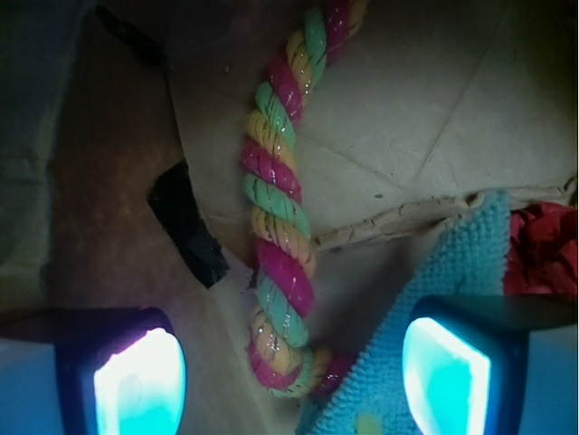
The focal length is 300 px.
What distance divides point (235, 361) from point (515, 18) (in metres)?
0.188

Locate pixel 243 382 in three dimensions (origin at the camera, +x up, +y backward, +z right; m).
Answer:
(-0.071, -0.130, -0.014)

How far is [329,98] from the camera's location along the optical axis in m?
0.119

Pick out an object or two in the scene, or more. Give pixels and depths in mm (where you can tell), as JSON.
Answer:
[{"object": "light-blue fuzzy cloth", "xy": [451, 263], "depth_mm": 85}, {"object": "multicolored rope", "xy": [280, 209]}]

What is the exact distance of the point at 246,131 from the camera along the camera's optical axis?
0.398ft

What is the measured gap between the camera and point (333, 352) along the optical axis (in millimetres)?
123

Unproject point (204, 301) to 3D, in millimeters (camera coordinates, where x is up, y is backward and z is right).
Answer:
(-35, -129, -30)

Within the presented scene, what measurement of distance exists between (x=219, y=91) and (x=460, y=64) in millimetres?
98

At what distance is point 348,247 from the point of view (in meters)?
0.122

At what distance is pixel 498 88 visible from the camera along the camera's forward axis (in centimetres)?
11.2

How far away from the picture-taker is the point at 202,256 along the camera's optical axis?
4.97 inches

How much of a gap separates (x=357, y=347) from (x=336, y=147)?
0.084m

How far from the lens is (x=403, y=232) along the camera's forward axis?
11.9 centimetres

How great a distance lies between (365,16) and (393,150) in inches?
2.17

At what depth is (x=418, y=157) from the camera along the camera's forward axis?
0.383ft
